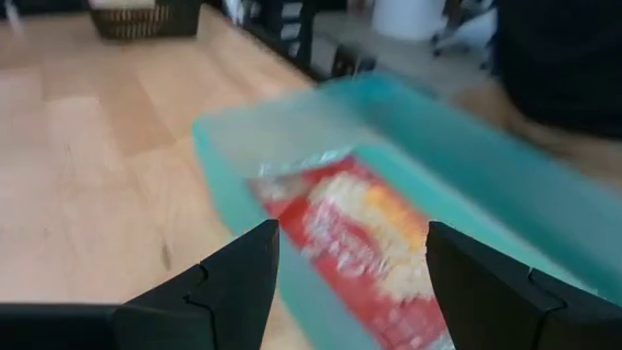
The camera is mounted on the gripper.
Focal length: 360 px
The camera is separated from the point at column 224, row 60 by 489mm.
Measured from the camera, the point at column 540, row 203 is 245mm away.
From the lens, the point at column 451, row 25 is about 3108mm away.
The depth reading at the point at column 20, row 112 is 349mm.
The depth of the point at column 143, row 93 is 396mm.
